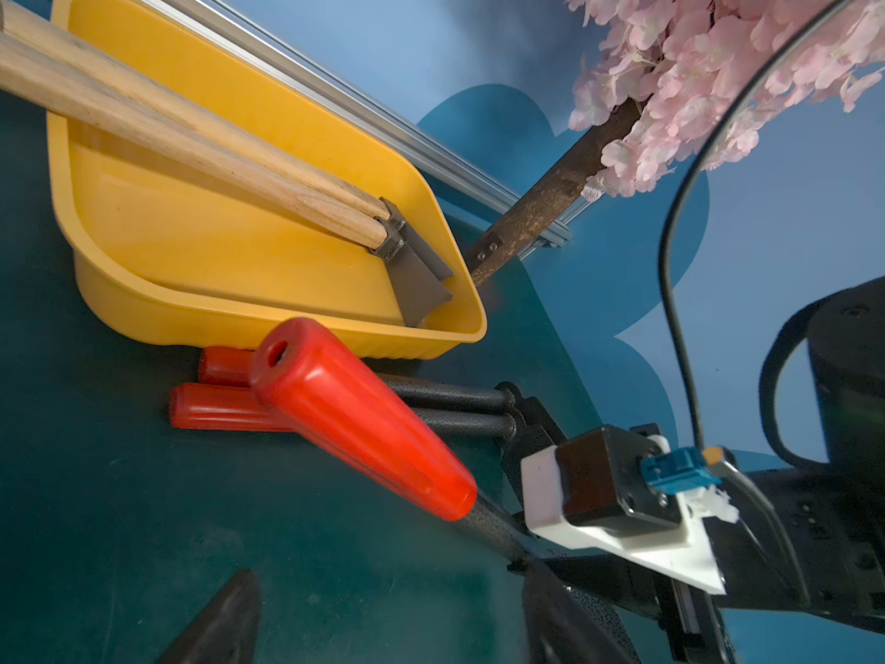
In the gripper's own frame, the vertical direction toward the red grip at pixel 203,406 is down.
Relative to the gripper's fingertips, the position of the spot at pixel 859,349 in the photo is higher.
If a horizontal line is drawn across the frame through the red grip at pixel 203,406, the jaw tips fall below it.
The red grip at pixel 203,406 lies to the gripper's left.
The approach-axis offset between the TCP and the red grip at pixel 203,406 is 12.0 cm.
